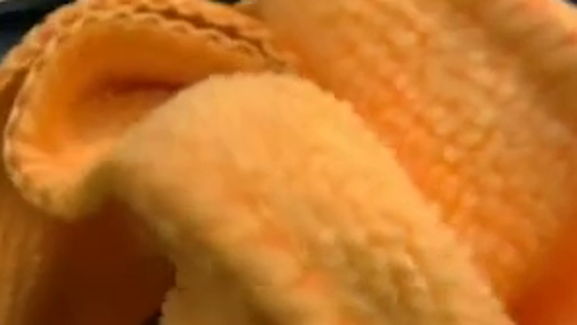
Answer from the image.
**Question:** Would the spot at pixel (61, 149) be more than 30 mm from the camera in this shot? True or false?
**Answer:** True

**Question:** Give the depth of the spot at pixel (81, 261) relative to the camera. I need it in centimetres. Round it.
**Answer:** Approximately 8 cm.

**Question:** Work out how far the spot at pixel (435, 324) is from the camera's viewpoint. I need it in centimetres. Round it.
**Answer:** Around 5 cm.

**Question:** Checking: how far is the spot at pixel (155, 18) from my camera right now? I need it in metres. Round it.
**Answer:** The camera is 0.07 m from the spot at pixel (155, 18).

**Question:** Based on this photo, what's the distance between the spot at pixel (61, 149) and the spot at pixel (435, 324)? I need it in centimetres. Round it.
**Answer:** Around 4 cm, point to point.

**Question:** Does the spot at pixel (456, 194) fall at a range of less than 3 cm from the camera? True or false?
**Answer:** False

